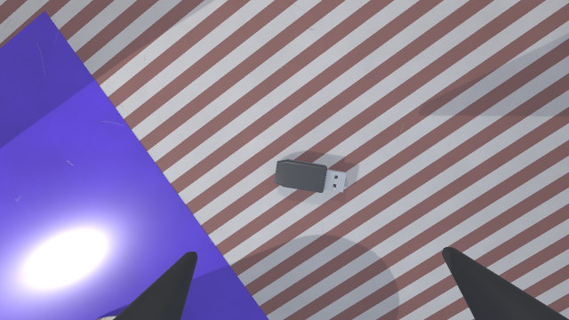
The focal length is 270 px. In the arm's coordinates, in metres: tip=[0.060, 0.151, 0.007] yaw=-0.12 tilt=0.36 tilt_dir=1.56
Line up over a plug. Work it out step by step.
Plug: pixel (308, 176)
Spot straight below the gripper: (310, 198)
Gap right in the picture ≈ -0.001 m
Gap up in the picture ≈ 0.015 m
Picture right, in the arm's axes = (cos(yaw), sin(yaw)) = (cos(-0.12), sin(-0.12)) = (0.993, -0.120)
Picture up, in the arm's axes = (-sin(yaw), cos(yaw)) = (0.120, 0.993)
Move = gap right × picture right + gap up × picture up = -0.001 × (0.993, -0.120) + 0.015 × (0.120, 0.993) = (0.001, 0.015) m
Target = tip + move = (0.060, 0.151) + (0.001, 0.015) = (0.061, 0.166) m
Length of the move = √(0.001² + 0.015²) = 0.015 m
Lined up before the move (within 0.02 m)? 0.015 < 0.02, so yes
